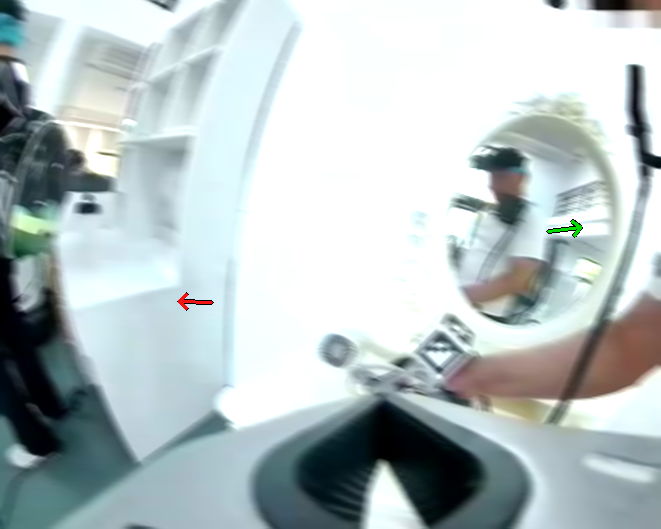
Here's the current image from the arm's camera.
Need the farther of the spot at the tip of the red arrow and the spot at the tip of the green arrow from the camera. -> spot at the tip of the red arrow
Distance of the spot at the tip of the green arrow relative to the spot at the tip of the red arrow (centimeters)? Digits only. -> 131.2
